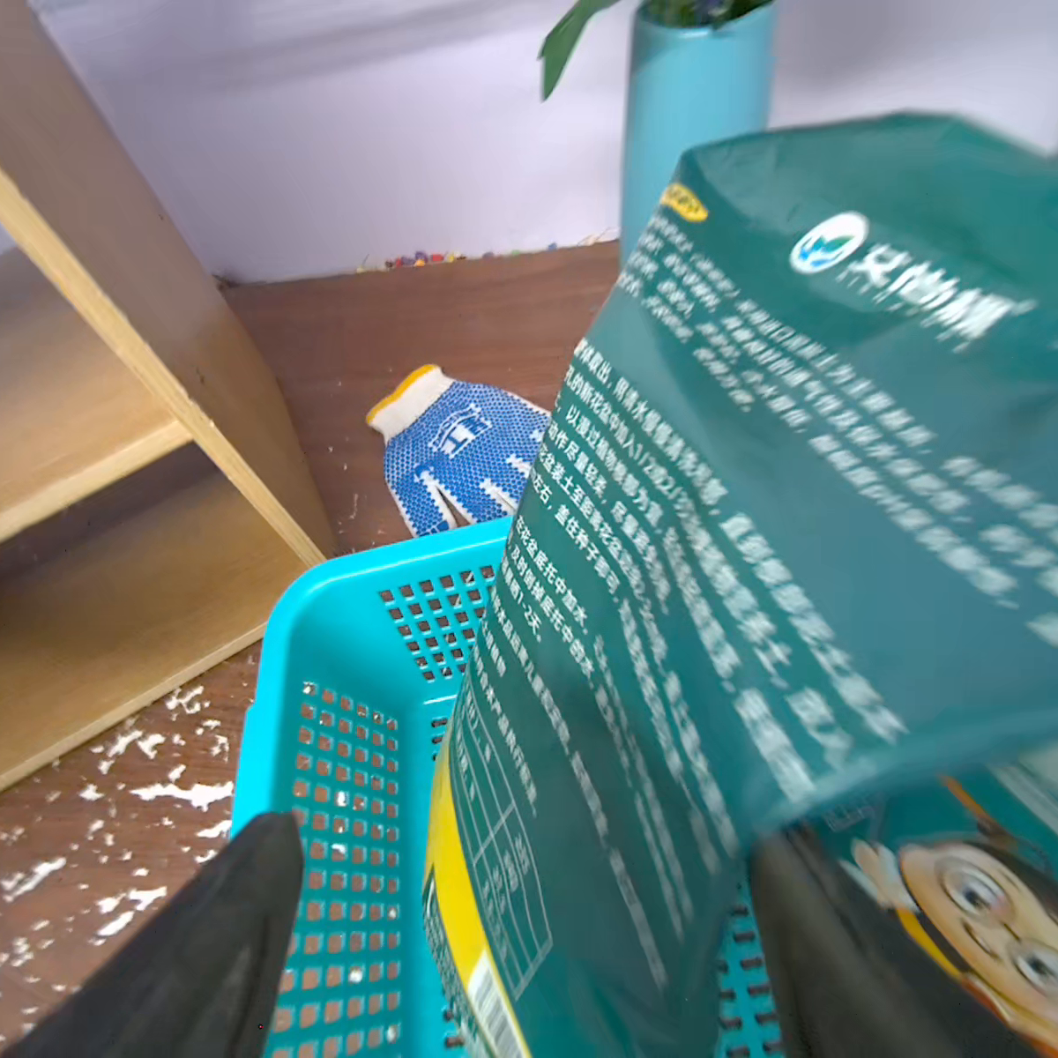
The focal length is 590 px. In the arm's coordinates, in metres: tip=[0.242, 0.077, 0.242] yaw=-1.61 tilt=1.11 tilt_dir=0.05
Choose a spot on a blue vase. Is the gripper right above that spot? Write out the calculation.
Blue vase: pixel (701, 75)
Where the gripper would land: (600, 948)
Error right in the picture ≈ 0.088 m
Error up in the picture ≈ 0.326 m
Picture right, in the arm's axes = (cos(yaw), sin(yaw)) = (cos(-1.61), sin(-1.61)) = (-0.039, -0.999)
Picture up, in the arm's axes = (-sin(yaw), cos(yaw)) = (0.999, -0.039)
Move = error right · picture right + error up · picture up = 0.088 · (-0.039, -0.999) + 0.326 · (0.999, -0.039) = (0.322, -0.101) m
New position = tip + move = (0.242, 0.077) + (0.322, -0.101) = (0.564, -0.024) m
Distance to move = √(0.322² + (-0.101)²) = 0.337 m
Lined up (within 0.02 m)? 0.337 ≥ 0.02, so no
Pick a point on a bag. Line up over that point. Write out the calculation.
Bag: pixel (942, 494)
Where the gripper would land: (600, 948)
Error right in the picture ≈ 0.064 m
Error up in the picture ≈ 0.034 m
Picture right, in the arm's axes = (cos(yaw), sin(yaw)) = (cos(-1.61), sin(-1.61)) = (-0.039, -0.999)
Picture up, in the arm's axes = (-sin(yaw), cos(yaw)) = (0.999, -0.039)
Move = error right · picture right + error up · picture up = 0.064 · (-0.039, -0.999) + 0.034 · (0.999, -0.039) = (0.031, -0.065) m
New position = tip + move = (0.242, 0.077) + (0.031, -0.065) = (0.273, 0.012) m
Distance to move = √(0.031² + (-0.065)²) = 0.072 m
Lined up to begin with (within 0.02 m)? 0.072 ≥ 0.02, so no
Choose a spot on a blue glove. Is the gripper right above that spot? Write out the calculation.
Blue glove: pixel (460, 431)
Where the gripper would land: (600, 948)
Error right in the picture ≈ -0.083 m
Error up in the picture ≈ 0.313 m
Picture right, in the arm's axes = (cos(yaw), sin(yaw)) = (cos(-1.61), sin(-1.61)) = (-0.039, -0.999)
Picture up, in the arm's axes = (-sin(yaw), cos(yaw)) = (0.999, -0.039)
Move = error right · picture right + error up · picture up = -0.083 · (-0.039, -0.999) + 0.313 · (0.999, -0.039) = (0.316, 0.071) m
New position = tip + move = (0.242, 0.077) + (0.316, 0.071) = (0.558, 0.148) m
Distance to move = √(0.316² + 0.071²) = 0.324 m
Lined up (within 0.02 m)? 0.324 ≥ 0.02, so no
